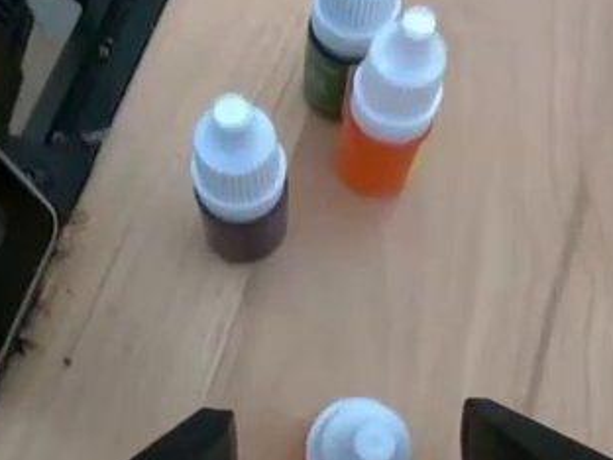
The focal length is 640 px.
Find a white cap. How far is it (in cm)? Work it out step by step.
Position in the image: (358, 449)
Endpoints: (307, 452), (411, 452)
Span in pixels = 411 - 307 = 104 px
True span ≈ 1.6 cm
Depth = focal length × true span / span in pixels = 640 × 1.6 / 104 = 9.8 cm
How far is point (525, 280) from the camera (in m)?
0.146
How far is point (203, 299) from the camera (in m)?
0.143
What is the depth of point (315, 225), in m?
0.148
